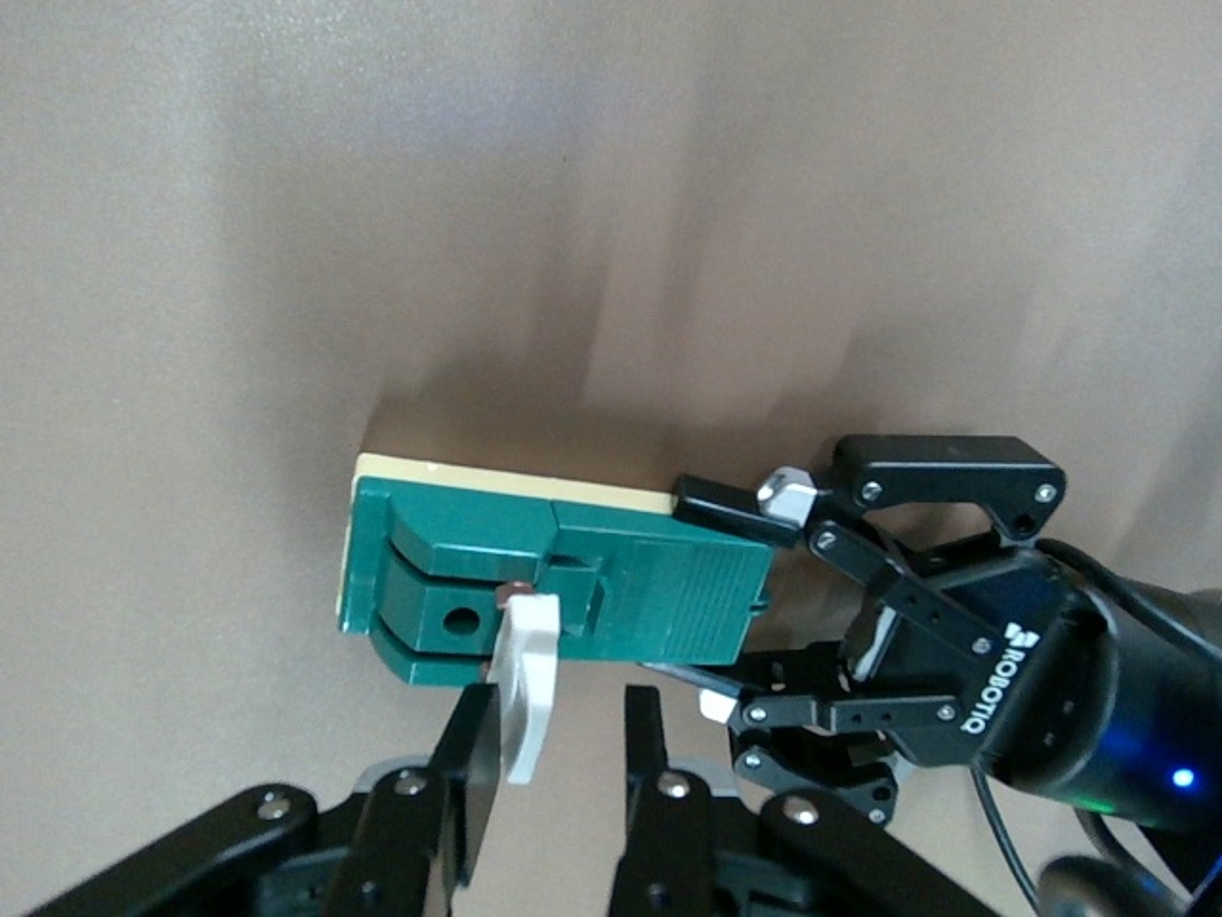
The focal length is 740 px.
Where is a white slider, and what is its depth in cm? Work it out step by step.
Position in the image: (527, 640)
Endpoints: (517, 784), (526, 593)
Span in pixels = sqrt((526 - 517)**2 + (784 - 593)**2) = 191 px
Actual span ~ 3.9 cm
Depth = focal length * actual span / span in pixels = 740 * 3.9 / 191 = 15.1 cm
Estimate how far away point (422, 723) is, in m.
0.246
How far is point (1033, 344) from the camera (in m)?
0.242
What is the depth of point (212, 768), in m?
0.234
